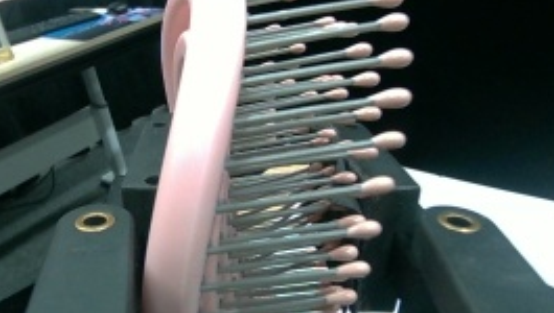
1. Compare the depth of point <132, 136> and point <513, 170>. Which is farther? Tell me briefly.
It would be point <132, 136>.
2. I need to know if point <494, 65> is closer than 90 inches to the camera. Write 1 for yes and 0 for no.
1
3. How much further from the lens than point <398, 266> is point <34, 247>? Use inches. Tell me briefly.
by 59.3 inches
